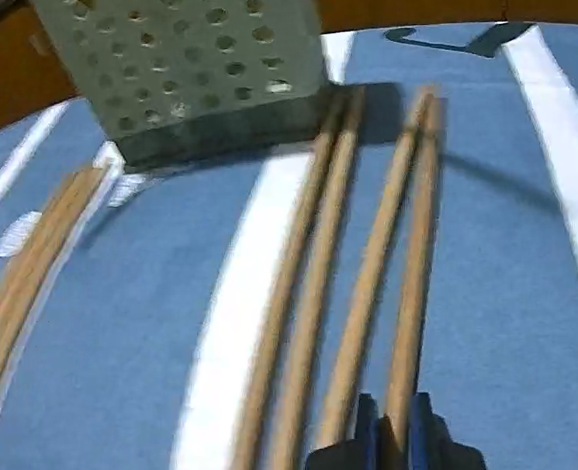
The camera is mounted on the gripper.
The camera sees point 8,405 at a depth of 18 cm.
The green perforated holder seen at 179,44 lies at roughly 21 cm from the camera.
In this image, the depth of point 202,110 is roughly 24 cm.
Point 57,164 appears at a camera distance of 32 cm.
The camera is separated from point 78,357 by 18 cm.
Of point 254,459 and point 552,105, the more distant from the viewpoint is point 552,105.
